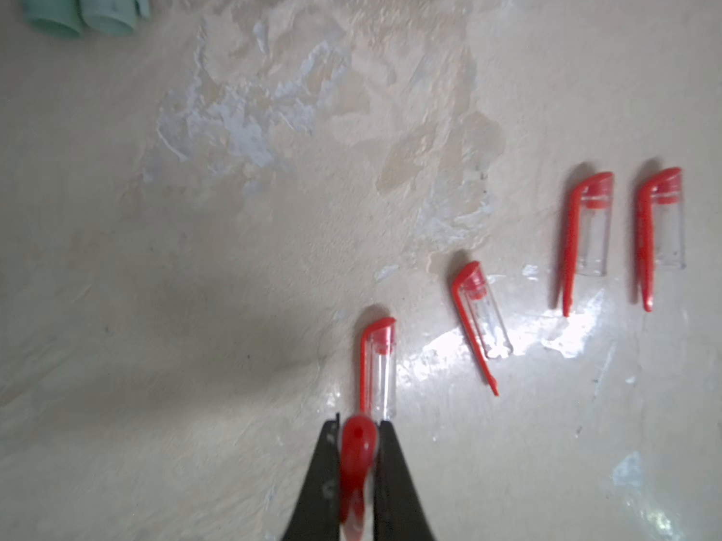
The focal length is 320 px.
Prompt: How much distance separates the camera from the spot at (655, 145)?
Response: 12.4 centimeters

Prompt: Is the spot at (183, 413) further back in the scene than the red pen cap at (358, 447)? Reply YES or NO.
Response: YES

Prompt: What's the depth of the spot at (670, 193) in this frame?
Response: 12.2 centimeters

